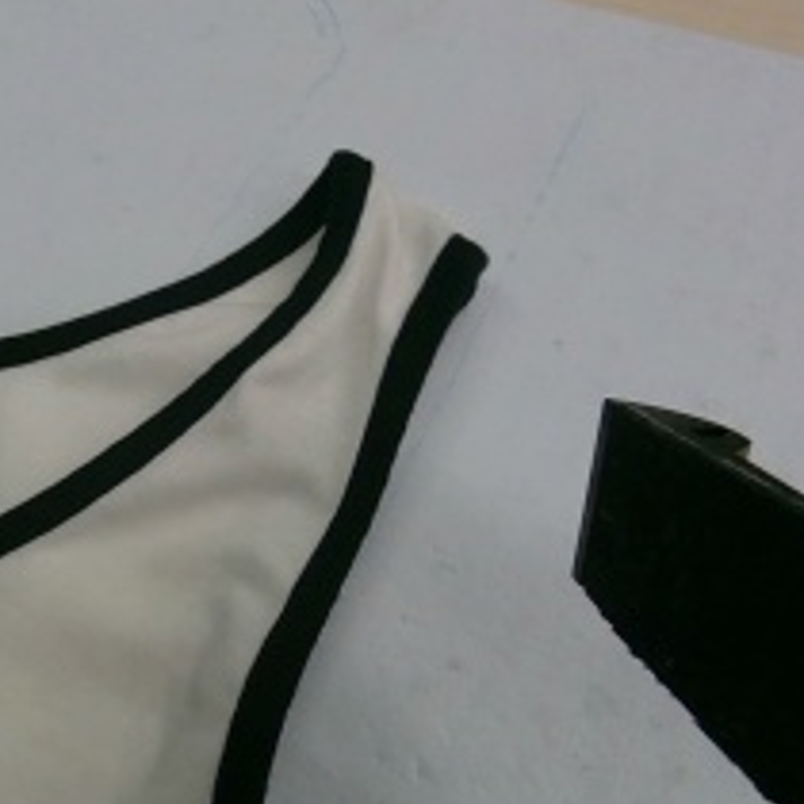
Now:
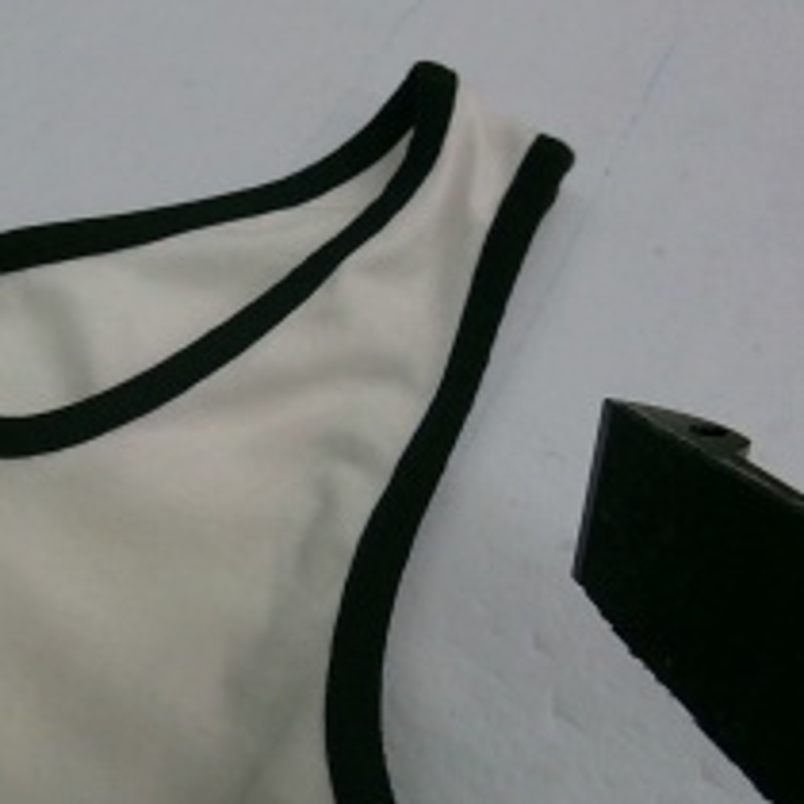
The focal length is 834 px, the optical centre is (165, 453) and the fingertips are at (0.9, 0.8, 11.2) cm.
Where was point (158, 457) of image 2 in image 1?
[58, 578]
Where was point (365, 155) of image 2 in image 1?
[278, 249]
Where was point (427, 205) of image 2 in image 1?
[332, 309]
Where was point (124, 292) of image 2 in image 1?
[37, 402]
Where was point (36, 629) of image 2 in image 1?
out of view
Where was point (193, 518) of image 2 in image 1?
[88, 645]
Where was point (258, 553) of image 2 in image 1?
[151, 679]
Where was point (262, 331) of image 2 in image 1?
[164, 443]
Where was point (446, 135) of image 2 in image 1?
[356, 233]
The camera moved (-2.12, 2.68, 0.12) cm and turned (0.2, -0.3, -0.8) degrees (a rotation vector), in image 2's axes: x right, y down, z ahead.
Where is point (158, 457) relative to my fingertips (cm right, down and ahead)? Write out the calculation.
Same point in image 1: (58, 578)
Lens distortion: small
With the camera's turn undone = (58, 578) rotated by (-0.2, 0.3, 0.8) degrees = (61, 579)
Disparity in y = 579 - 457 = 122 px
Pixels from centre = 579 - 453 = 126 px
Depth = (focal length * move down - pixels from centre * move ahead) / disparity = (834 * 2.68 - 126 * 0.12) / 122 = (2235.12 - 15.12) / 122 = 2220 / 122 = 18.2 cm
Right of the camera = (x - centre x) * depth / focal length = (158 - 165) * 18.2 / 834 = -0.2 cm
Down from the camera = (y - centre y) * depth / focal length = (457 - 453) * 18.2 / 834 = 0.1 cm
From the fingertips = (right, down, depth) - fingertips = (-0.2, 0.1, 18.2) - (0.9, 0.8, 11.2) = (-1.1, -0.7, 7.0) cm
Between the fingers? no
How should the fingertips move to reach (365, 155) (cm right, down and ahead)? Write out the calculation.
Same point in image 1: (278, 249)
Lens distortion: small
With the camera's turn undone = (278, 249) rotated by (-0.2, 0.3, 0.8) degrees = (285, 254)
Disparity in y = 254 - 155 = 99 px
Pixels from centre = 254 - 453 = -199 px
Depth = (focal length * move down - pixels from centre * move ahead) / disparity = (834 * 2.68 - (-199) * 0.12) / 99 = (2235.12 - (-23.88)) / 99 = 2259 / 99 = 22.8 cm
Right of the camera = (x - centre x) * depth / focal length = (365 - 165) * 22.8 / 834 = 5.5 cm
Down from the camera = (y - centre y) * depth / focal length = (155 - 453) * 22.8 / 834 = -8.1 cm
From the fingertips = (right, down, depth) - fingertips = (5.5, -8.1, 22.8) - (0.9, 0.8, 11.2) = (4.6, -8.9, 11.6) cm
Between the fingers? no
